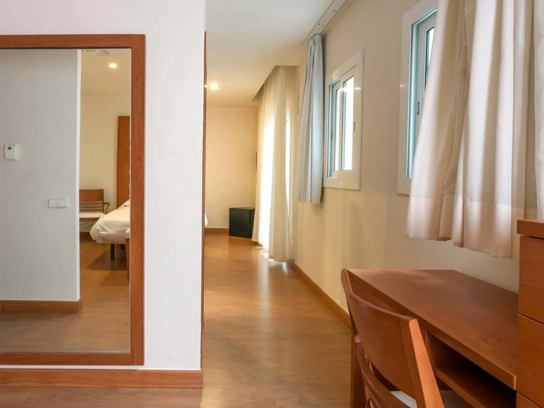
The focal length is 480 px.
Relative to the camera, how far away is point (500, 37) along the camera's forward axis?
155 centimetres

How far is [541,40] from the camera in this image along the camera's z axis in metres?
1.35

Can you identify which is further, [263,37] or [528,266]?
[263,37]

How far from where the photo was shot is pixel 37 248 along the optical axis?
2352 millimetres

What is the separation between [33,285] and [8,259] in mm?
180

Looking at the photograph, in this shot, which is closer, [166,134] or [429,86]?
[429,86]

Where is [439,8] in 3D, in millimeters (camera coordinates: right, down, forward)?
(631, -737, 1865)

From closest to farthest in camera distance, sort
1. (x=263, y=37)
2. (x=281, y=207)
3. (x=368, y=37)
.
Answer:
(x=368, y=37)
(x=263, y=37)
(x=281, y=207)

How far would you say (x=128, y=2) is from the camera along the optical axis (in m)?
2.28

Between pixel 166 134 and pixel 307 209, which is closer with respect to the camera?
pixel 166 134

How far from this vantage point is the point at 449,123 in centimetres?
184

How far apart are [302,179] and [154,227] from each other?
2.53 meters

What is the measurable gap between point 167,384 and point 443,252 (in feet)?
4.86

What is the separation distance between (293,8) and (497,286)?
2733 millimetres

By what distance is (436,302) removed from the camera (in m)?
1.54

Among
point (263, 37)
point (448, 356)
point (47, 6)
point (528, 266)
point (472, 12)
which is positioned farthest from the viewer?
point (263, 37)

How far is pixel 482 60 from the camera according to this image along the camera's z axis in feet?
5.16

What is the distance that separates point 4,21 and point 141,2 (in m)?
0.68

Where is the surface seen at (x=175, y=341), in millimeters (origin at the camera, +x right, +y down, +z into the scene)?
(-485, 692, 2365)

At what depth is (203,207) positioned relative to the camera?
2.48 meters

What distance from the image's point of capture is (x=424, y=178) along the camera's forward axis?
1871 mm

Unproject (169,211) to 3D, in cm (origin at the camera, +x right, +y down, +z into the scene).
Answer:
(-51, 4, 234)

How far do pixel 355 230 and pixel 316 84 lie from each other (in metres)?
1.61
